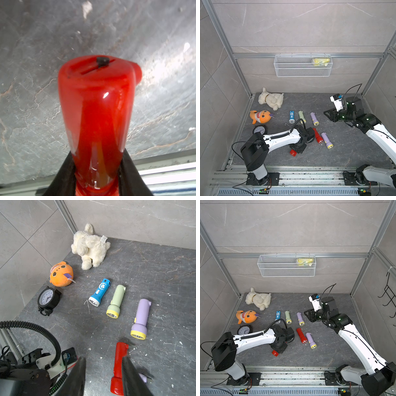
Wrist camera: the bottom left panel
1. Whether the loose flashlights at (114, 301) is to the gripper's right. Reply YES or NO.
YES
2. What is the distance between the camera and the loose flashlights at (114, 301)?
About 40.3 centimeters from the camera.
